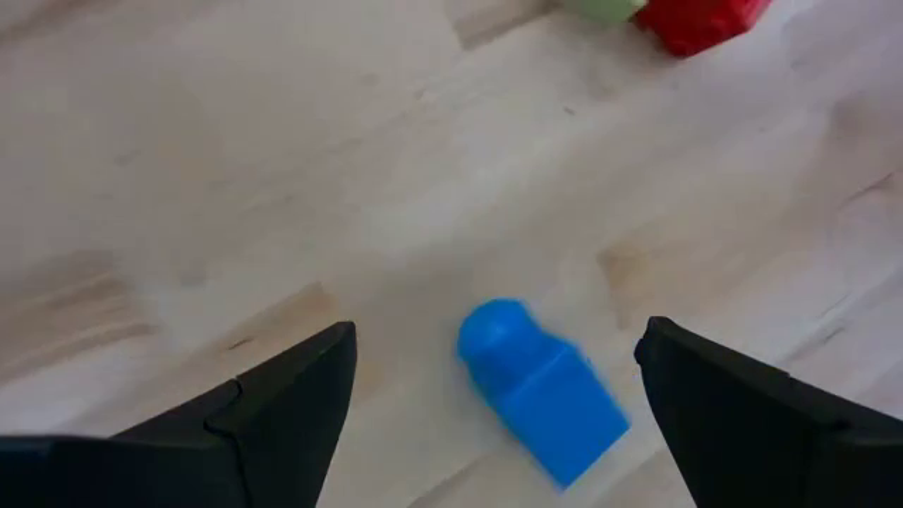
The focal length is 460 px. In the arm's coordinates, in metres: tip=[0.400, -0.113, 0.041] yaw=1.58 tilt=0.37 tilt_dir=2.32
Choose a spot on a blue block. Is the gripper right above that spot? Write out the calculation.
Blue block: pixel (538, 383)
Where the gripper would land: (441, 297)
Error right in the image ≈ 0.023 m
Error up in the image ≈ -0.023 m
Image right, in the arm's axes = (cos(yaw), sin(yaw)) = (cos(1.58), sin(1.58)) = (-0.009, 1.000)
Image up, in the arm's axes = (-sin(yaw), cos(yaw)) = (-1.000, -0.009)
Move = error right · image right + error up · image up = 0.023 · (-0.009, 1.000) + (-0.023) · (-1.000, -0.009) = (0.023, 0.023) m
Goal = tip + move = (0.400, -0.113) + (0.023, 0.023) = (0.423, -0.090) m
Length of the move = √(0.023² + 0.023²) = 0.033 m
Lined up (within 0.02 m)? 0.033 ≥ 0.02, so no
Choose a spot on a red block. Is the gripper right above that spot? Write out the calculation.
Red block: pixel (694, 23)
Where the gripper would land: (441, 297)
Error right in the image ≈ 0.088 m
Error up in the image ≈ 0.095 m
Image right, in the arm's axes = (cos(yaw), sin(yaw)) = (cos(1.58), sin(1.58)) = (-0.009, 1.000)
Image up, in the arm's axes = (-sin(yaw), cos(yaw)) = (-1.000, -0.009)
Move = error right · image right + error up · image up = 0.088 · (-0.009, 1.000) + 0.095 · (-1.000, -0.009) = (-0.096, 0.087) m
Goal = tip + move = (0.400, -0.113) + (-0.096, 0.087) = (0.304, -0.026) m
Length of the move = √((-0.096)² + 0.087²) = 0.130 m
Lined up (within 0.02 m)? 0.130 ≥ 0.02, so no
